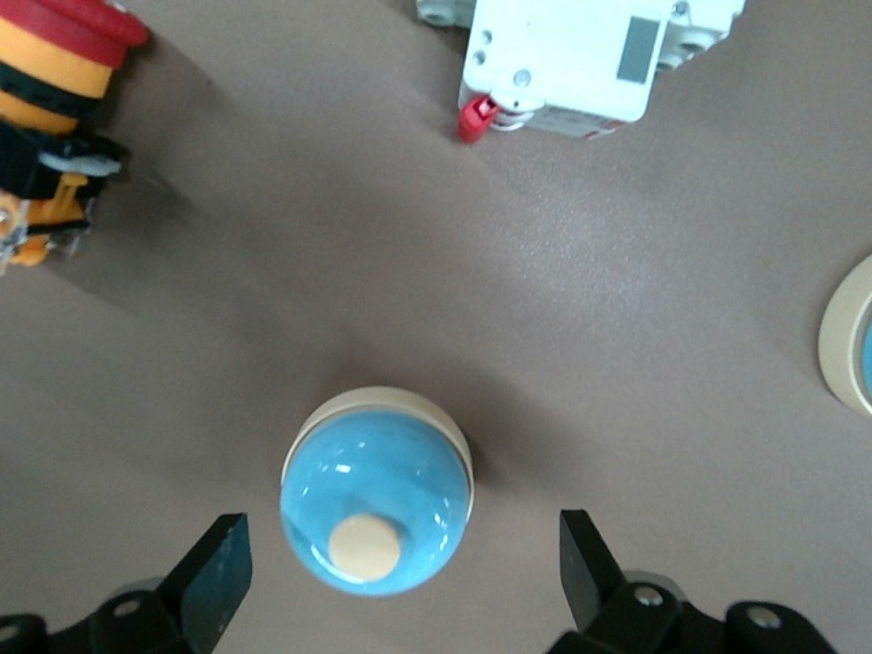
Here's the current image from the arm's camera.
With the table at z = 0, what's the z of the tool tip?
2.1 centimetres
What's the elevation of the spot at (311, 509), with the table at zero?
3.3 centimetres
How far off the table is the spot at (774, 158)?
0.0 centimetres
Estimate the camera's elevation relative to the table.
16.8 centimetres
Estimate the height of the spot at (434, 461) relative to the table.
2.4 centimetres
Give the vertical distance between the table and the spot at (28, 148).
3.0 centimetres
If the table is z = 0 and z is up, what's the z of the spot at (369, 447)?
2.7 centimetres
